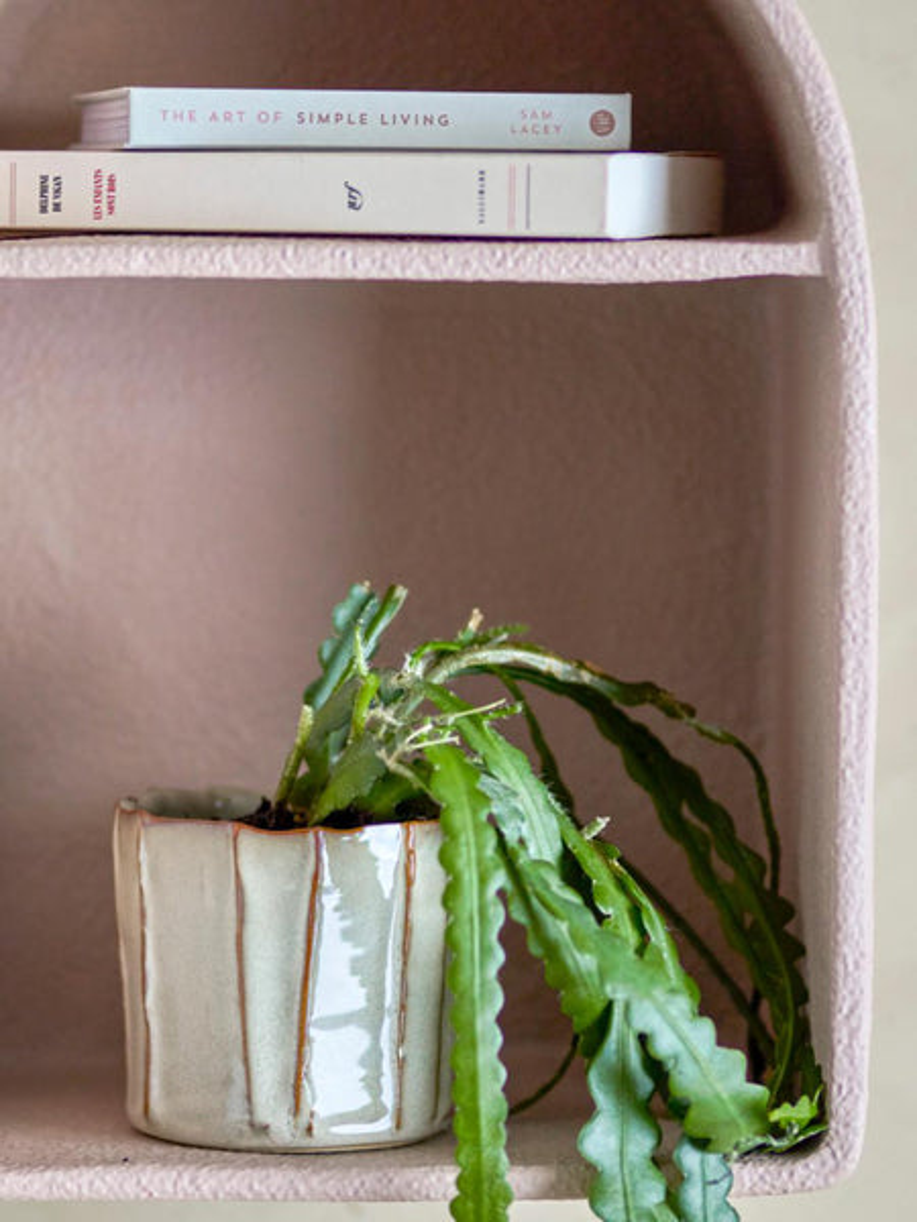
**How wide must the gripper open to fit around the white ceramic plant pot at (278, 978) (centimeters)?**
That'd be about 12.3 cm.

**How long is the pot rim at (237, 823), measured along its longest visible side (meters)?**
Around 0.106 m long.

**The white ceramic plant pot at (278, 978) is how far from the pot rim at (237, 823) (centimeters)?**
Best guess: 5.1 cm.

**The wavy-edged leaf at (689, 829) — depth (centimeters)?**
Approximately 80.0 cm.

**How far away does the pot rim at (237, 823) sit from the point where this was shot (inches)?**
Somewhere near 29.4 in.

